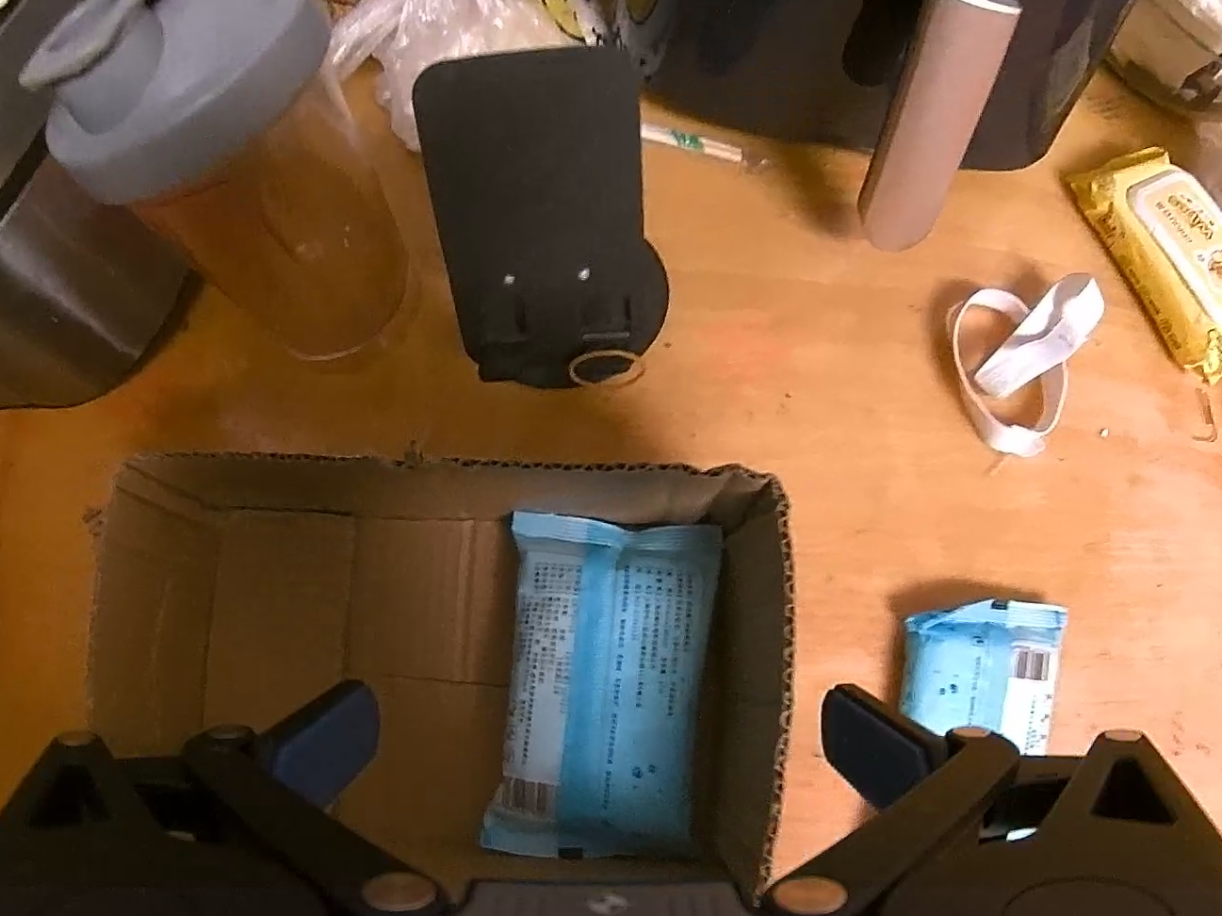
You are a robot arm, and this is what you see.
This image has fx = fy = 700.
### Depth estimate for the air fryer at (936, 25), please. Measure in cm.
16.7 centimetres

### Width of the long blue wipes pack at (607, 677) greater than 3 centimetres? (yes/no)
yes

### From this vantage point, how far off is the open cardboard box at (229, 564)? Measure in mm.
272 millimetres

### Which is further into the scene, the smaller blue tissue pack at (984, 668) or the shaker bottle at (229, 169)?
the smaller blue tissue pack

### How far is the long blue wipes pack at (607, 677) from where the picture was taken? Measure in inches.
9.3 inches

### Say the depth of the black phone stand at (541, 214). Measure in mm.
205 millimetres

